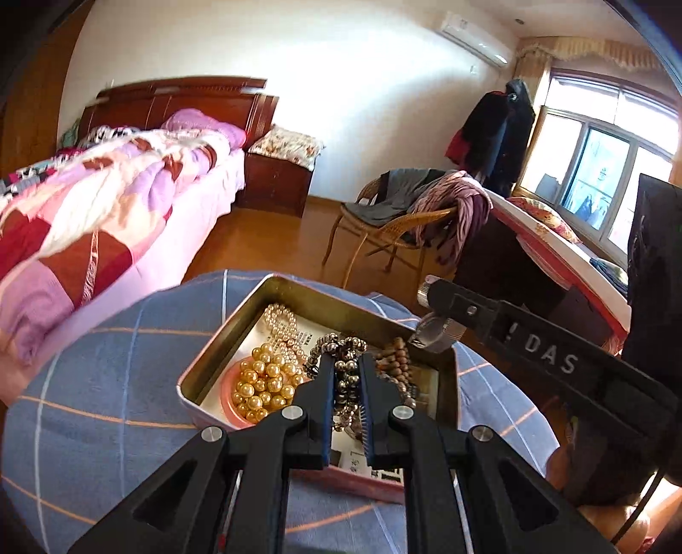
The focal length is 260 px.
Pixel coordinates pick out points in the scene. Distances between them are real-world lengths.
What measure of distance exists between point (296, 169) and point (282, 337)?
70.93 inches

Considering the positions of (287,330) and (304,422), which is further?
(287,330)

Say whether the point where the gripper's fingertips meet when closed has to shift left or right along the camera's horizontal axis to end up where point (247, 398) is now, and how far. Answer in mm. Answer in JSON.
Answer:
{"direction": "left", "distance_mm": 68}

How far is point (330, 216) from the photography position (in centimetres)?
217.0

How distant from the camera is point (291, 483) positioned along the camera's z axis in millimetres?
146

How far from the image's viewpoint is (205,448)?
0.174ft

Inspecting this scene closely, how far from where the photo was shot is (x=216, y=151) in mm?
1123

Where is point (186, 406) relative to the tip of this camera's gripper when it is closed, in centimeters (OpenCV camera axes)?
(-9.8, 3.5, 0.1)

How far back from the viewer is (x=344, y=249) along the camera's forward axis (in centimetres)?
176.3

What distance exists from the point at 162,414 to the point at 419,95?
2588mm

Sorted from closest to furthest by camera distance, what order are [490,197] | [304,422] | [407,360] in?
[304,422], [407,360], [490,197]

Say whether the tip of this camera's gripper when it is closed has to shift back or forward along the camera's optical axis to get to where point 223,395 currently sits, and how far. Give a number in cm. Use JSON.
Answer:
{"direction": "forward", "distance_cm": 4.6}

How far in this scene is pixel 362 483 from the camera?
0.436 feet

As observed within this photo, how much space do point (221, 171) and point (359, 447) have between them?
1.445 metres

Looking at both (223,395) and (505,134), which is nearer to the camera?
(223,395)

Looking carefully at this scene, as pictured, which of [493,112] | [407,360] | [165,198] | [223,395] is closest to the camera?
[223,395]

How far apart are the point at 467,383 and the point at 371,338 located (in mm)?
124

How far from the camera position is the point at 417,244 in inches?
43.71

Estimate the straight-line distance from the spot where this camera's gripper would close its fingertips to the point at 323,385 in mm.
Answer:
42

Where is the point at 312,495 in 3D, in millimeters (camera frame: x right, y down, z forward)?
(-22, 141, 143)

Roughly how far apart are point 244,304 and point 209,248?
1.376 meters

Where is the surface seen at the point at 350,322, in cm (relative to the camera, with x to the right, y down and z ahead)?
(0.7, 2.8, 25.7)

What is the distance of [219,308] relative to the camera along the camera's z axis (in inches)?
9.71

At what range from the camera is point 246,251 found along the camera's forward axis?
1449mm

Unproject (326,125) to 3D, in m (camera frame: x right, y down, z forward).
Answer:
(-0.144, -1.411, 1.874)

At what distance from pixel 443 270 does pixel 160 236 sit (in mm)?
1070

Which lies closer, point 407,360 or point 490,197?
point 407,360
